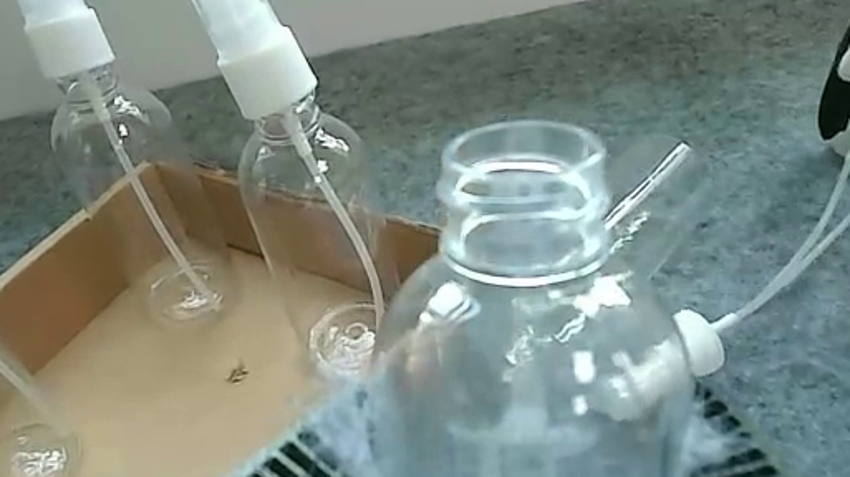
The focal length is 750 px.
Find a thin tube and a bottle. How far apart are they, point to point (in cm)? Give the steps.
Thin tube: at (86, 80), depth ≈ 23.6 cm
Bottle: at (115, 141), depth ≈ 25.0 cm
Offset in the image plane ≈ 1.7 cm
Depth offset = 25.0 - 23.6 = 1.4 cm
Straight-line distance = √(offset in the image plane² + depth offset²) = √(1.7² + 1.4²) = 2.2 cm
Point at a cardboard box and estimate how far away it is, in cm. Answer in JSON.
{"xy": [156, 406], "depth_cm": 27.6}
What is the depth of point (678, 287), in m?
0.29
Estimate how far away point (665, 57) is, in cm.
39.9
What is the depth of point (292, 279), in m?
0.25
